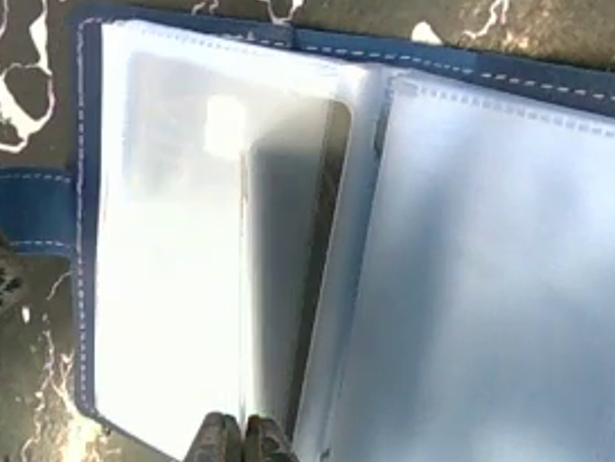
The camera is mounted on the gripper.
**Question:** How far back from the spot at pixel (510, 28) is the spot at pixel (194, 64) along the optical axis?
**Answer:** Relative to the spot at pixel (510, 28), the spot at pixel (194, 64) is further back by 2.4cm.

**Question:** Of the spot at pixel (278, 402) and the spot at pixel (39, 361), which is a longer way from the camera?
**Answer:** In terms of distance to the camera, between the spot at pixel (278, 402) and the spot at pixel (39, 361) the larger belongs to the spot at pixel (39, 361).

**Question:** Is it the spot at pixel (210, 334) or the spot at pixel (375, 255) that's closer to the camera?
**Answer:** From the camera's viewpoint, the closer of the spot at pixel (210, 334) and the spot at pixel (375, 255) is the spot at pixel (375, 255).

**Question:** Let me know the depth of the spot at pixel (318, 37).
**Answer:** The spot at pixel (318, 37) is at a depth of 17.6cm.

